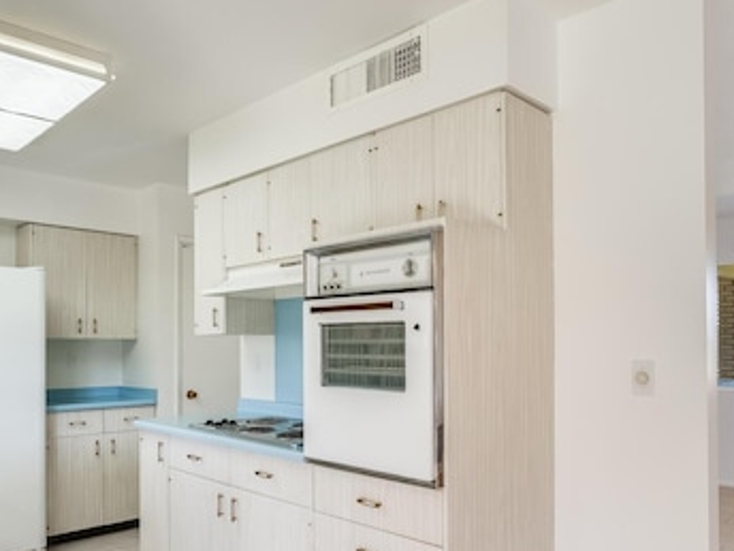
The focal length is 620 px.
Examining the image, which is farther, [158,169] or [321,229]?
[158,169]

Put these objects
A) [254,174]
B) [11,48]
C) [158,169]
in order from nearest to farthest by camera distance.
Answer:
[11,48]
[254,174]
[158,169]

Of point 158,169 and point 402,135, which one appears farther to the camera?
point 158,169

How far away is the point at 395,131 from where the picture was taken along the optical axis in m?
2.64

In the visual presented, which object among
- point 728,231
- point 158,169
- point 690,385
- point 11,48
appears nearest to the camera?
point 690,385

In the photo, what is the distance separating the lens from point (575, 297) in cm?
234

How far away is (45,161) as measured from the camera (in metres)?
4.25

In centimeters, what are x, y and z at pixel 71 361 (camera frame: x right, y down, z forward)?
(-233, 70, 484)

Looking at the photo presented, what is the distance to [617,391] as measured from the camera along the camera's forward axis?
2187 millimetres

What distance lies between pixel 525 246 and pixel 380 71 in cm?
100

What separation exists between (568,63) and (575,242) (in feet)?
2.26

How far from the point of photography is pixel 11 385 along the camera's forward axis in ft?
12.4

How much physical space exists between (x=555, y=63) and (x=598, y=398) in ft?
4.24

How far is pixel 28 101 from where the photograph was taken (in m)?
2.93

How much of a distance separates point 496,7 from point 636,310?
1.19 meters

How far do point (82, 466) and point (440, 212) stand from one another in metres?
3.27

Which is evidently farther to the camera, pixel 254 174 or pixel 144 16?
pixel 254 174

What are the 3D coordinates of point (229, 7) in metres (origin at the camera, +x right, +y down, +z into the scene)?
(-0.52, -0.99, 2.47)

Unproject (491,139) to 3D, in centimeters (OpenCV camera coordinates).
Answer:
(45, -47, 227)

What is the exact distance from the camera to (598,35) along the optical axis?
2.39 m

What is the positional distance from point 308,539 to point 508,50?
192cm

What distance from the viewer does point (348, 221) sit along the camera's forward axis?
9.19ft

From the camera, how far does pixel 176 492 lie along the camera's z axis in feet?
9.97
